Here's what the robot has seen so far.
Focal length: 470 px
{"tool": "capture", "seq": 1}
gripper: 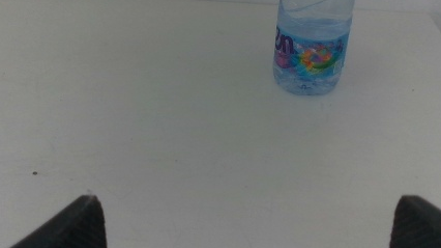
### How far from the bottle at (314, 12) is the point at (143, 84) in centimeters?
17.3 centimeters

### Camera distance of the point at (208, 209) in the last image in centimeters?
33.1 centimeters

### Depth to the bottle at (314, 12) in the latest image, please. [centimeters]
38.9 centimeters

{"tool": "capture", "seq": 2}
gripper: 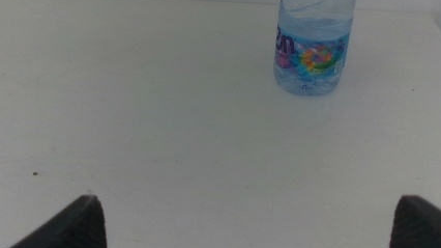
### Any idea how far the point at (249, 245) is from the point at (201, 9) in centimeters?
36.0 centimeters

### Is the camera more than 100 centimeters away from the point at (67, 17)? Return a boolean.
false

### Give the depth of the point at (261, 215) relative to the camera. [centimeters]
32.8 centimeters

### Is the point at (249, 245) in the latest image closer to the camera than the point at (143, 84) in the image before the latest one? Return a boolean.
true

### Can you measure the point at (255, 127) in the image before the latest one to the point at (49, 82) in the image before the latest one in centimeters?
20.0 centimeters

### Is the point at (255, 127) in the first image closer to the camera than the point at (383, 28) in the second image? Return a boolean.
true

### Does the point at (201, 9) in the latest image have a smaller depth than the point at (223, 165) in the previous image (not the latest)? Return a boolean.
false

